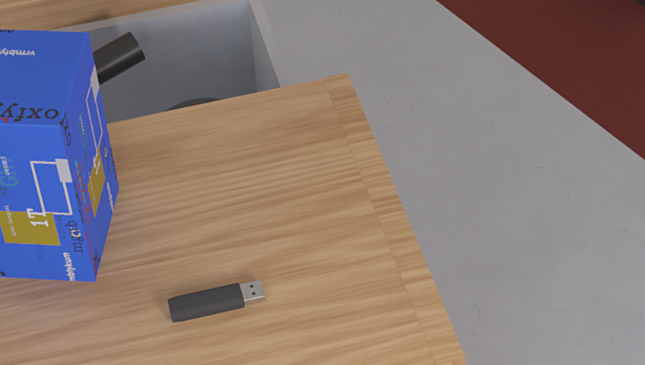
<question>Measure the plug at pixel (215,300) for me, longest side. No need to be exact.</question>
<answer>About 0.05 m</answer>
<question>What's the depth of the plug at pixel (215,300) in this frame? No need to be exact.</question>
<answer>About 0.82 m</answer>
